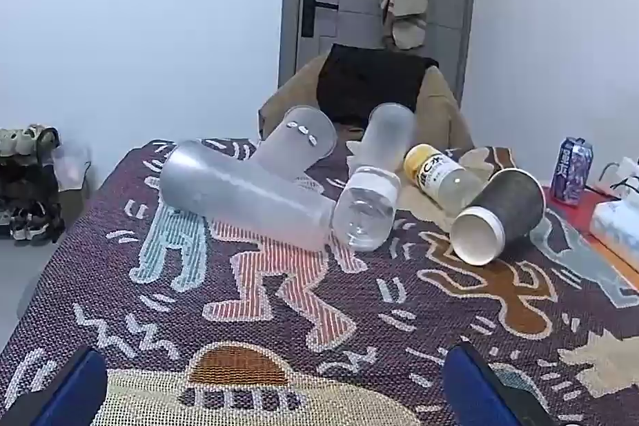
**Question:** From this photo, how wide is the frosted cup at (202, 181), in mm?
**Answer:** 70 mm

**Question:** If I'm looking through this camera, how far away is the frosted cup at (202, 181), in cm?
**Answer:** 45.4 cm

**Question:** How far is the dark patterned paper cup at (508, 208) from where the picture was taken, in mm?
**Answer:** 411 mm

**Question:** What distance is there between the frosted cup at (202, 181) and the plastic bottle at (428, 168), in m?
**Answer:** 0.314 m

